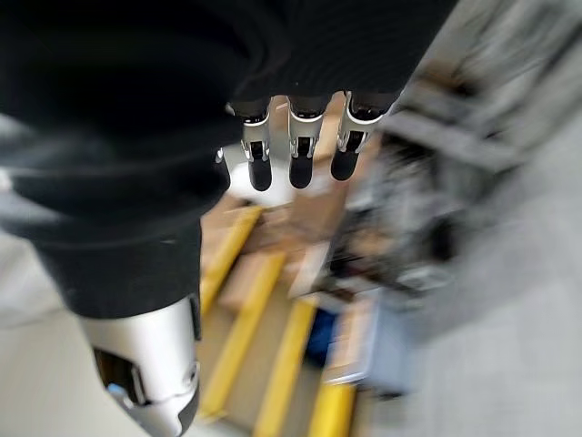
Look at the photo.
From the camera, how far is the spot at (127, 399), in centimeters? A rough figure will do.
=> 9
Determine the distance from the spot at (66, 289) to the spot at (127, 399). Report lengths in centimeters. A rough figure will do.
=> 5
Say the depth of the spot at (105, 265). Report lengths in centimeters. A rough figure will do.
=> 6
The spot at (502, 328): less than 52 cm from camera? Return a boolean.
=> false
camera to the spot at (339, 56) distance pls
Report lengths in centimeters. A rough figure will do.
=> 5
